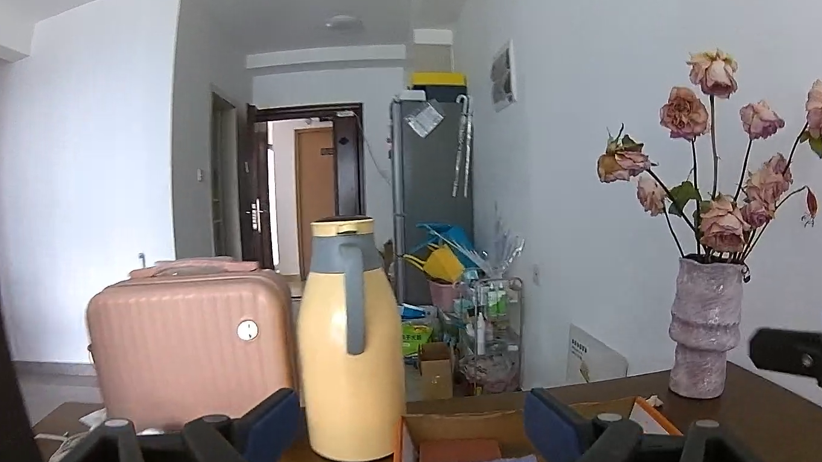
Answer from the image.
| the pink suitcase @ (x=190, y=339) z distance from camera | 540 millimetres |
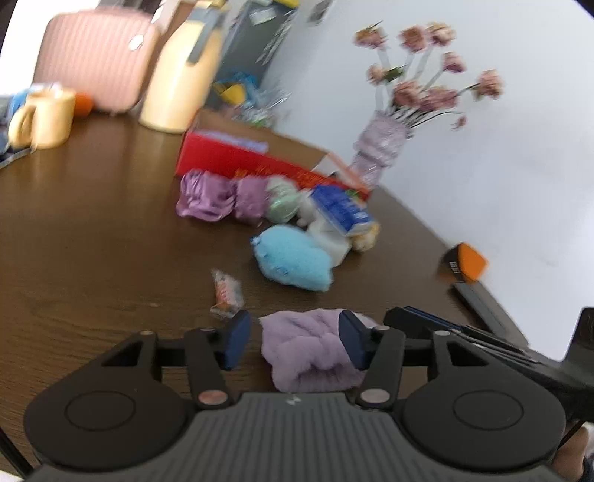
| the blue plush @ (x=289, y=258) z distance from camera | 269 millimetres |
